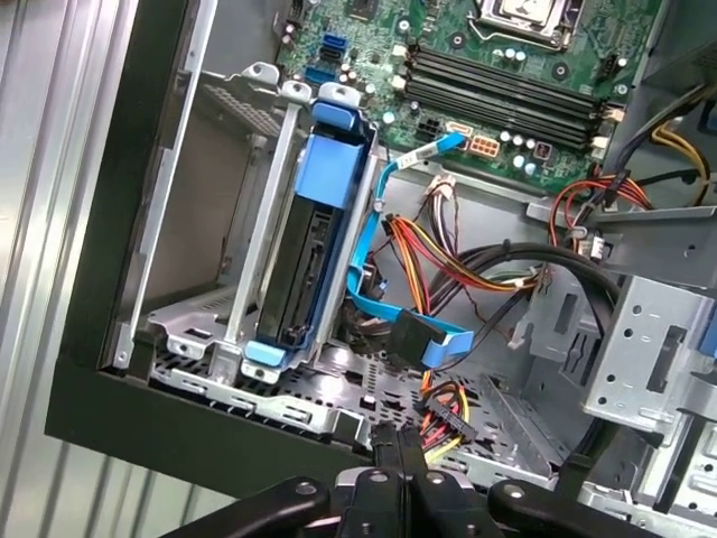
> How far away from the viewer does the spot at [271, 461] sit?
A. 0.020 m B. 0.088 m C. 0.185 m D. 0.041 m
C
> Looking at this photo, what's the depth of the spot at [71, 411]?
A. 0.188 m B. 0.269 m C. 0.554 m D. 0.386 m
A
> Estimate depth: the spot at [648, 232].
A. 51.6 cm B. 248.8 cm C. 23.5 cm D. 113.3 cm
C
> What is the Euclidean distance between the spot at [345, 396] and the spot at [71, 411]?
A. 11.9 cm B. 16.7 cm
A
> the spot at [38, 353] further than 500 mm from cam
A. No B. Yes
A
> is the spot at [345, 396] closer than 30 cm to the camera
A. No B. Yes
B
